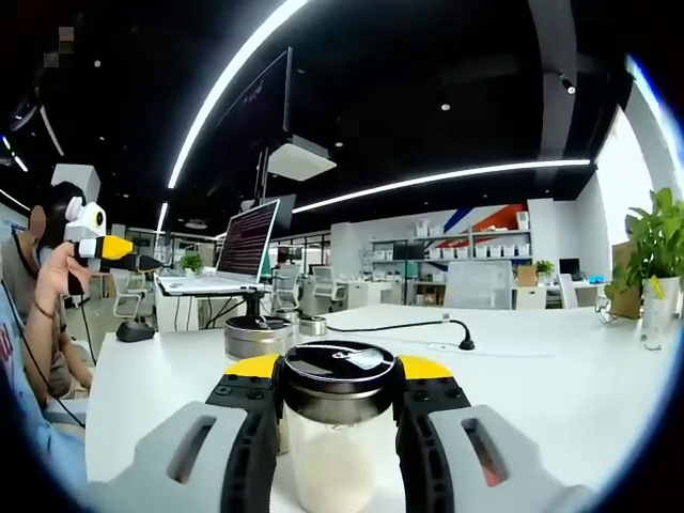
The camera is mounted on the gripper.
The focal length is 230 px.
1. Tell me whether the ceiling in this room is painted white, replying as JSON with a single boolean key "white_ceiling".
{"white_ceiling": false}
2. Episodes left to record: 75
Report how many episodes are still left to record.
75 episodes
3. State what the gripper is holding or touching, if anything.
The gripper is holding a jar with a shiny metallic lid.
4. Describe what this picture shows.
A gripper holds a jar with a shiny lid over a white table in an open office with a black ceiling, a computer screen, chairs, shelves, potted plants and people at the left holding a similar device.
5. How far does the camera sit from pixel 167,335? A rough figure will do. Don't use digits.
Thirty-eight centimetres
